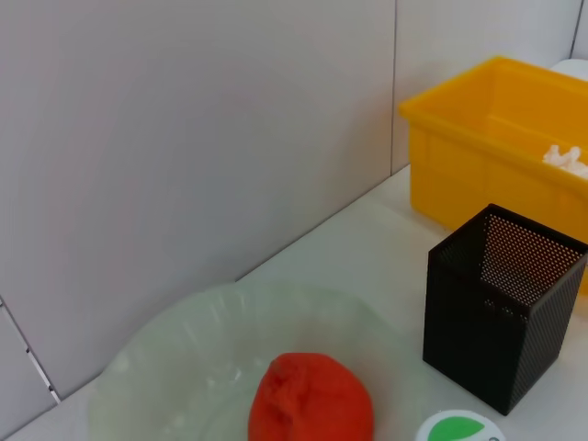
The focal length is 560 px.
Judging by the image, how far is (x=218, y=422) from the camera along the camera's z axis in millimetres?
403

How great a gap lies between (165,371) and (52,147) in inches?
6.87

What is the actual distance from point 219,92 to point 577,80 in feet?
1.06

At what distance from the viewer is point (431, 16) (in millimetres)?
555

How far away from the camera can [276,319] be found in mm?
433

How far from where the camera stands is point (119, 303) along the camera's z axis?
43.6 cm

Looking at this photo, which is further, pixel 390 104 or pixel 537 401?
pixel 390 104

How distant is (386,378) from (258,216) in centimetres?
19.1

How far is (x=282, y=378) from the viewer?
345 mm

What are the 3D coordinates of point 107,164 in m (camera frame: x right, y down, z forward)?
(-0.121, -0.039, 0.378)

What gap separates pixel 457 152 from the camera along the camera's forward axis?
0.48m

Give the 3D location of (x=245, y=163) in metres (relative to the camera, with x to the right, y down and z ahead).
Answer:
(-0.035, -0.050, 0.467)

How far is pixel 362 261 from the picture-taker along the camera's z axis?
52.3 centimetres

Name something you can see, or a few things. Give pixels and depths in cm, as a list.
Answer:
- yellow bin (487, 156): 45.2 cm
- pen holder (501, 307): 33.6 cm
- plate (184, 367): 41.5 cm

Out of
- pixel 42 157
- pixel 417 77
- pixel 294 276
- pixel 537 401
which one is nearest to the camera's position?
pixel 42 157

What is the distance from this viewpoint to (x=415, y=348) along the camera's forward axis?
17.27 inches

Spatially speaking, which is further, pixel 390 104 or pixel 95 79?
pixel 390 104

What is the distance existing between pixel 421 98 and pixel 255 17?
0.18 meters
